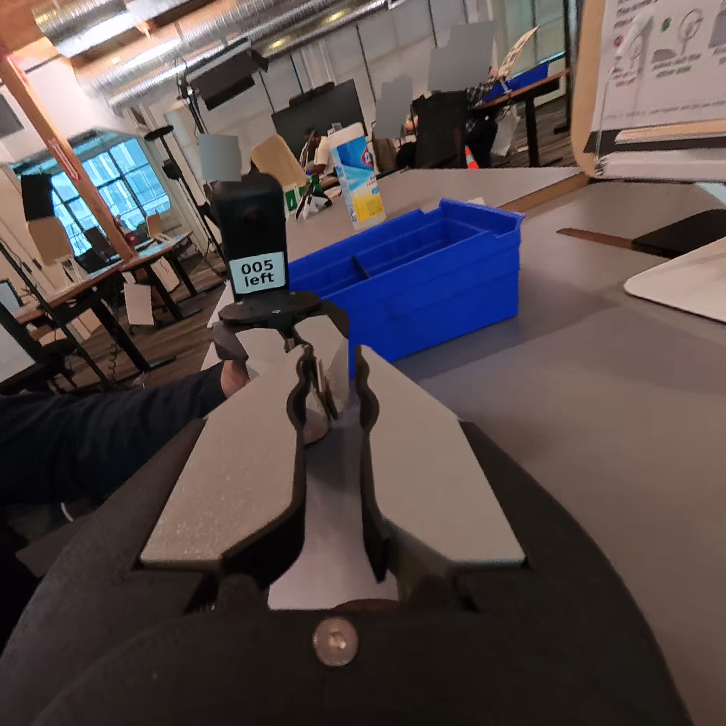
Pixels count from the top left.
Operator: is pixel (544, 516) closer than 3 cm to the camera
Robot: No
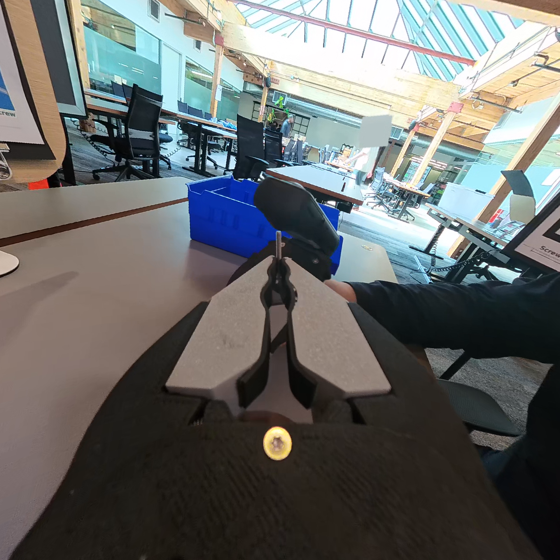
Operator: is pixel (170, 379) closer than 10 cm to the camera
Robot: Yes
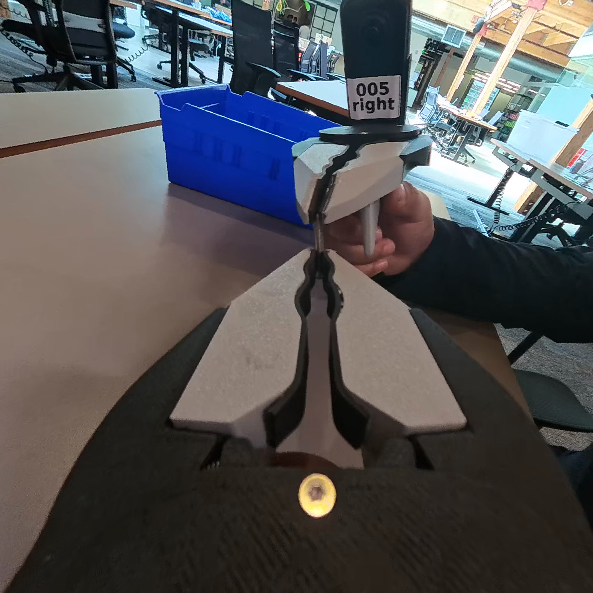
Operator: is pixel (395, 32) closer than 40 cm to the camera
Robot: Yes
